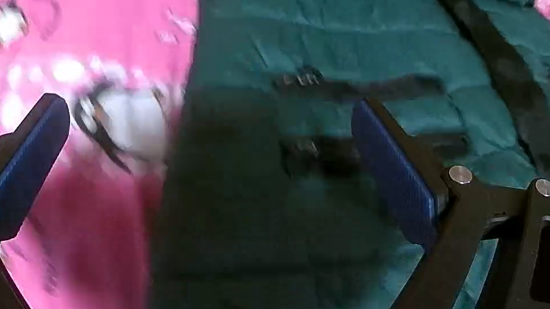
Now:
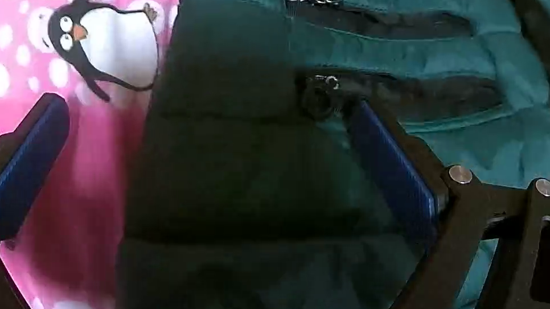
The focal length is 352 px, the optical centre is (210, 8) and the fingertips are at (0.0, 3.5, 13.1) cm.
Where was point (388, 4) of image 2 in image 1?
[363, 75]
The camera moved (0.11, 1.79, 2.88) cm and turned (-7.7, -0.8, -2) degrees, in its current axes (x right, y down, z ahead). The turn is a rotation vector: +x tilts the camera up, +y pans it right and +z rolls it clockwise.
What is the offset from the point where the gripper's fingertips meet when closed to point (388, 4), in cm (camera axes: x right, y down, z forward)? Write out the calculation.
In image 1: (363, 75)
Lens distortion: too large to triangulate
Depth by eye ≈ 15.6 cm
Right of the camera ≈ 8.7 cm
Down from the camera ≈ -0.2 cm
Offset = (right, down, depth) - fingertips = (8.7, -0.2, 15.6) - (0.0, 3.5, 13.1) = (8.7, -3.7, 2.5) cm
Between the fingers? no
